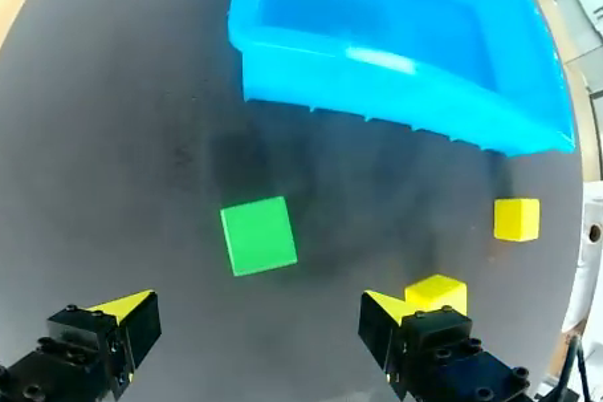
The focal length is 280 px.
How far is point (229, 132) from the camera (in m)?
0.149
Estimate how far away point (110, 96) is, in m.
0.146
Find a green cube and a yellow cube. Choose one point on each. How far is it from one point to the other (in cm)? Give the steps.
Green cube: at (256, 227), depth ≈ 12.4 cm
Yellow cube: at (436, 292), depth ≈ 13.2 cm
Offset in the image plane ≈ 10.8 cm
Depth offset = 13.2 − 12.4 = 0.8 cm
Straight-line distance = √(offset in the image plane² + depth offset²) = √(10.8² + 0.8²) = 10.8 cm
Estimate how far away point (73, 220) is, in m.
0.141
